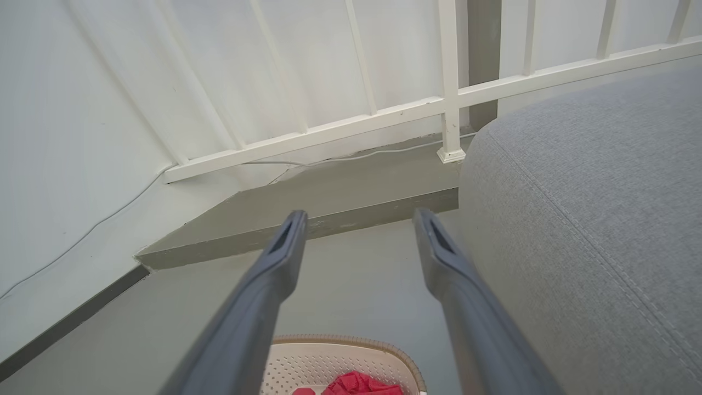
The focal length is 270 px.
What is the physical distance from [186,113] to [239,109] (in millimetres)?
168

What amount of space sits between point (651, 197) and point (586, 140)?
0.093m

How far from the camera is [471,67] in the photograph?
33.51 inches

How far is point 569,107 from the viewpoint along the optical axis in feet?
1.044

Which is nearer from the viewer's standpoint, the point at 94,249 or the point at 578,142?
the point at 578,142

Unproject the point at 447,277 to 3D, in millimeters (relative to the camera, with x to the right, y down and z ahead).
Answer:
(28, 23, 78)

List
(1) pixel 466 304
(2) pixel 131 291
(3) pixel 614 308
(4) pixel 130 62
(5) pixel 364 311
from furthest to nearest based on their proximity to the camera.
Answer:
(2) pixel 131 291 > (4) pixel 130 62 > (5) pixel 364 311 > (3) pixel 614 308 > (1) pixel 466 304

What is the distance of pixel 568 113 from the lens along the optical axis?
12.25 inches

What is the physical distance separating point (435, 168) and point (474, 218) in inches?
15.49

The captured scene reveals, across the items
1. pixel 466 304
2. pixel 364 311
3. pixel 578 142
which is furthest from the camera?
pixel 364 311

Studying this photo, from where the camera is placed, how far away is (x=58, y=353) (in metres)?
0.690

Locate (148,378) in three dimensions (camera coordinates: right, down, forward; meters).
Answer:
(-0.439, 0.393, 0.564)

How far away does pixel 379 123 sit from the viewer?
70.2 cm

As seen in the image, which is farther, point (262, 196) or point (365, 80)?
point (262, 196)

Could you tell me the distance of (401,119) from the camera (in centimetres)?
69.9

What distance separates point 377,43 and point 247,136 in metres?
0.530

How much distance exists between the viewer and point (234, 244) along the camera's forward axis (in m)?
0.787

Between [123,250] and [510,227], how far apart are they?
39.49 inches

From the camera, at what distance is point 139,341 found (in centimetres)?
65.4

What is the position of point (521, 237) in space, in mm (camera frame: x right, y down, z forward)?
(174, 40, 272)

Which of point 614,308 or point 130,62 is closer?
point 614,308

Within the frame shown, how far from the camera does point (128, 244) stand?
31.23 inches

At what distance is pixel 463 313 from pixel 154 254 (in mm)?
990
